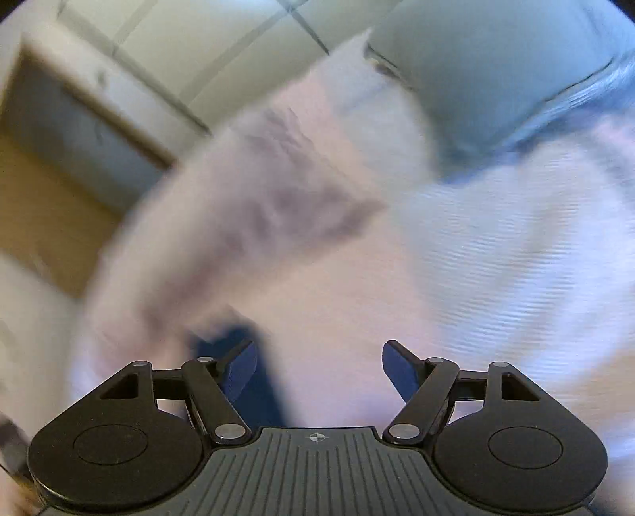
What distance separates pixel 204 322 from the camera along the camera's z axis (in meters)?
0.360

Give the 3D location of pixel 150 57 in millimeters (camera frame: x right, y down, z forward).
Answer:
(-904, -1176, 1089)

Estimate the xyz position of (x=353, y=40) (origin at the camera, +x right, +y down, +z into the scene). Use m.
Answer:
(0.083, -0.564, 0.549)

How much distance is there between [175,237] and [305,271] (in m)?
0.199

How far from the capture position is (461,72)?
0.628 feet

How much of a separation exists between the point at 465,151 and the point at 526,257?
0.106 meters

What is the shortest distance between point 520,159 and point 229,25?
62.31 inches

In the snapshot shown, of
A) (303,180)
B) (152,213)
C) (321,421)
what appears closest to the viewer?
(321,421)

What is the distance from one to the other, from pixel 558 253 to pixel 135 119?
193.0cm

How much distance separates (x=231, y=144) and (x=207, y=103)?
52.90 inches

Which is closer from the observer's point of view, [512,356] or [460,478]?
[460,478]

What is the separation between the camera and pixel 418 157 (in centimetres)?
26.1

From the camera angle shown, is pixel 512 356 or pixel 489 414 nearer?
pixel 489 414

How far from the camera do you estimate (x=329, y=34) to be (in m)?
1.152

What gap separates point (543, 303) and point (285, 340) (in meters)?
0.210

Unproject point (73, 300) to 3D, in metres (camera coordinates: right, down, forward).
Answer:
(-1.520, 0.145, 1.395)

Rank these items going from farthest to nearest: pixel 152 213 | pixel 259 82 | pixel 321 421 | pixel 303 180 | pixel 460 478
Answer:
pixel 259 82 > pixel 152 213 > pixel 303 180 > pixel 321 421 > pixel 460 478

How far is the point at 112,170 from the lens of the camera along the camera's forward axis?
83.16 inches

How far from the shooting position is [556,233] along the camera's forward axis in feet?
0.498

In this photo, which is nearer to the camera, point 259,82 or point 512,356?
point 512,356

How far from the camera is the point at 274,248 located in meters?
0.323

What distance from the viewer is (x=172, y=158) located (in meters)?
1.580

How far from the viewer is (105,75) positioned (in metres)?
1.064
